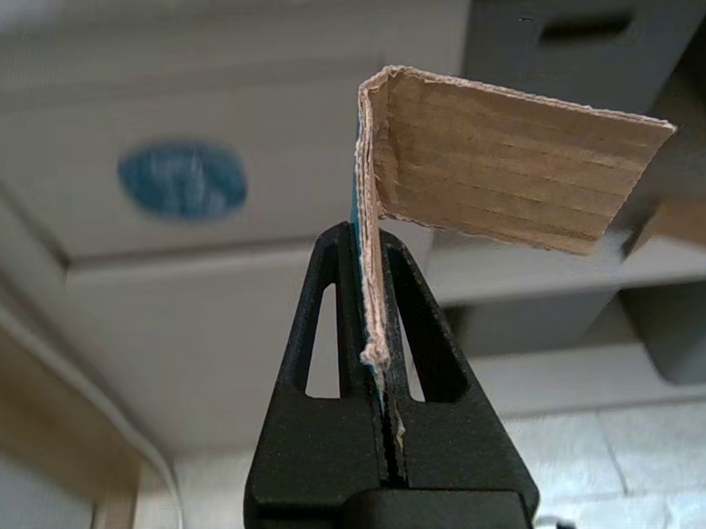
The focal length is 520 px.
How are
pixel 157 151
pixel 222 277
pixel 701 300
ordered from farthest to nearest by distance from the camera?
pixel 701 300
pixel 222 277
pixel 157 151

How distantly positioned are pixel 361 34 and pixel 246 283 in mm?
277

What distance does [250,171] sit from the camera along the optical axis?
1.353ft

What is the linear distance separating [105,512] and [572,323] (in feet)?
2.707

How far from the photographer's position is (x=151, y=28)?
0.295 metres

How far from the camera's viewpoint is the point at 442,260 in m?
0.641

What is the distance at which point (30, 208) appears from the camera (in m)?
0.407

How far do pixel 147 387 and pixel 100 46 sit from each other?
1.575ft

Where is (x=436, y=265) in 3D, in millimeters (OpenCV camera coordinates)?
(97, 0, 638)

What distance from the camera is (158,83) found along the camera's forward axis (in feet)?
1.074

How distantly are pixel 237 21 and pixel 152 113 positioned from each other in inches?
3.63

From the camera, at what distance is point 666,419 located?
96.5 cm

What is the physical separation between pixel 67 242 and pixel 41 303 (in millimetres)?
88

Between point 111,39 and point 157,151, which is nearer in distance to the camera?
point 111,39

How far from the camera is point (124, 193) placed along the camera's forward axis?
411 millimetres

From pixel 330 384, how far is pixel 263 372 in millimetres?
101

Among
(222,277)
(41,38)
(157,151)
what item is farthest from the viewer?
(222,277)

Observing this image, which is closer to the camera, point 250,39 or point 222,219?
point 250,39

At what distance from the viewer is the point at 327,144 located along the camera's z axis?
1.309 feet

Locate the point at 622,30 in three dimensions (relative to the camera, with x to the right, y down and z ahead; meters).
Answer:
(0.234, -0.205, 0.473)

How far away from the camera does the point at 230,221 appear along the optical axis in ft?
1.525

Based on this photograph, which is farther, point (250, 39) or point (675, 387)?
point (675, 387)

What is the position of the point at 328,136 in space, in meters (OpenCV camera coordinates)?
(-0.019, -0.096, 0.391)
